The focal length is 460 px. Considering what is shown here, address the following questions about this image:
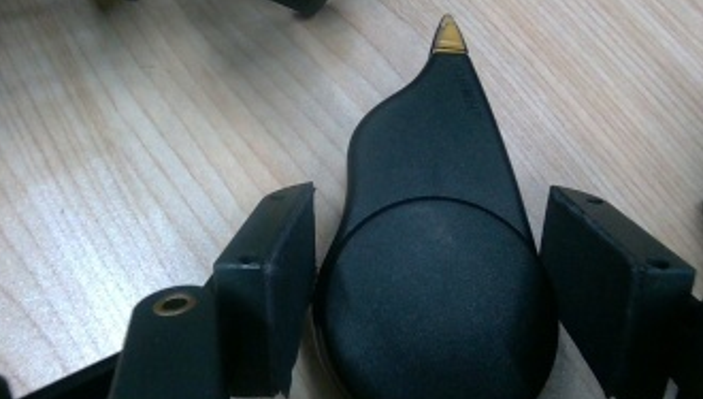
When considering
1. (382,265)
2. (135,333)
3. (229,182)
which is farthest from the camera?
(229,182)

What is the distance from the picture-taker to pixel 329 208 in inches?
4.53

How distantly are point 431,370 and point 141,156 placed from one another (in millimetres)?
88

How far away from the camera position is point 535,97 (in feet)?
0.421

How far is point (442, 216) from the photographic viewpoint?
84mm

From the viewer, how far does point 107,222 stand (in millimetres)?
113

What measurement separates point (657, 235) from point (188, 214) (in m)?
0.117

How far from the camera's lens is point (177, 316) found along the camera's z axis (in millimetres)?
65

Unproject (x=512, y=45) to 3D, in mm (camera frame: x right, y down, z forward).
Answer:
(48, -46, 135)

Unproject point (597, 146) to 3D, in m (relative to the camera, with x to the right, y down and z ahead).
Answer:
(0.068, -0.015, 0.122)

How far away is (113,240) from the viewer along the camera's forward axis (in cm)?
11.2

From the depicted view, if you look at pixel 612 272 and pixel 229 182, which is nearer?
pixel 612 272

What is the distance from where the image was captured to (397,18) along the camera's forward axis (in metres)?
0.138

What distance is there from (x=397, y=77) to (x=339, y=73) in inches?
0.64

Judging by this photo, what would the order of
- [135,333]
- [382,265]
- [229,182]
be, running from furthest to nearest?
1. [229,182]
2. [382,265]
3. [135,333]

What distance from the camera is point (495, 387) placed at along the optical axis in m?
0.076

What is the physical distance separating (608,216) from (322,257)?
5.5 cm

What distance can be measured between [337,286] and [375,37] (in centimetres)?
8.3

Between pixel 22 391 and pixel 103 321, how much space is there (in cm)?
1.9

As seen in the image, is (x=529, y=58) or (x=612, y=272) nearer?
(x=612, y=272)

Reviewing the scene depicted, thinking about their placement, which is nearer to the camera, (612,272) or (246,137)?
(612,272)

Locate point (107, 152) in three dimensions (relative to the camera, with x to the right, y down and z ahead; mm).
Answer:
(-61, -12, 120)

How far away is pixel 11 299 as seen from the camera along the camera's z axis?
0.349 ft
